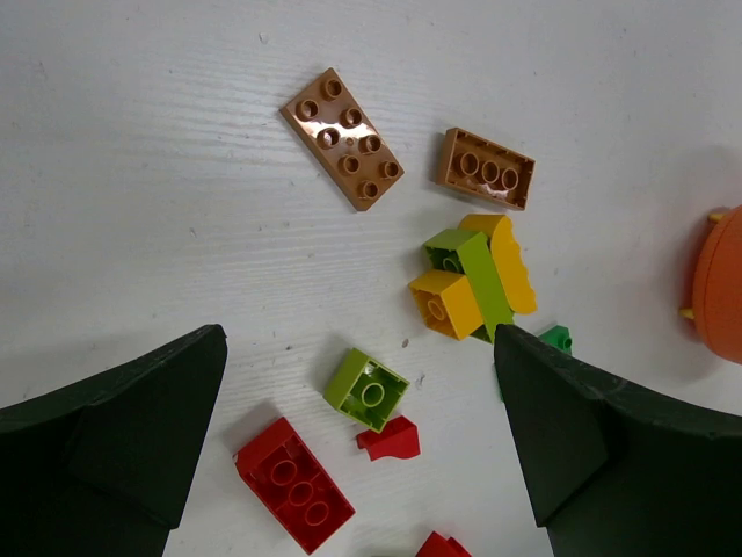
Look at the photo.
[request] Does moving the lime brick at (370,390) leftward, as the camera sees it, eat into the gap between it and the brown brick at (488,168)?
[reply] no
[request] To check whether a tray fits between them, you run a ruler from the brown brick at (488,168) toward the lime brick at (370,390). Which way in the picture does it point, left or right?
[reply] left
